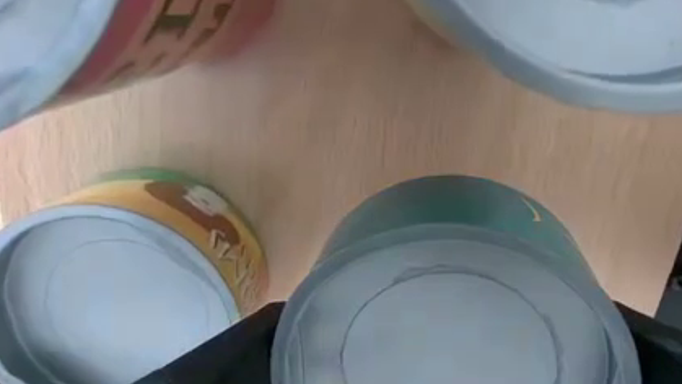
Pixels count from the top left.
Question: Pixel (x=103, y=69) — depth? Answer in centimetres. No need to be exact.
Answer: About 7 centimetres

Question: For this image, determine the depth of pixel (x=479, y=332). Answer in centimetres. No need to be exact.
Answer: About 9 centimetres

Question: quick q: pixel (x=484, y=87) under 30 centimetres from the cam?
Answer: Yes

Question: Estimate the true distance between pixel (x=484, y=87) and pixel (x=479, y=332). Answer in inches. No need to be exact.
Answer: About 3 inches

